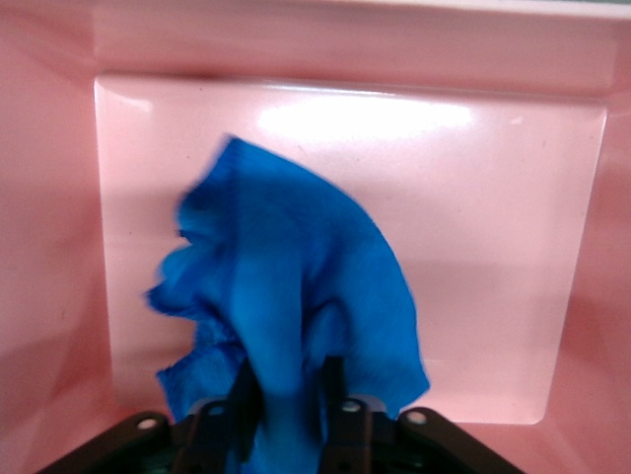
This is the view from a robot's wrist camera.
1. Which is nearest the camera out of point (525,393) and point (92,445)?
Comparing point (525,393) with point (92,445), the nearer to the camera is point (92,445).
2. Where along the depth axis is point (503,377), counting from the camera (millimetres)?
Point (503,377) appears at a camera distance of 257 millimetres.
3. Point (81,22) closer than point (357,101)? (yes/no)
Yes.
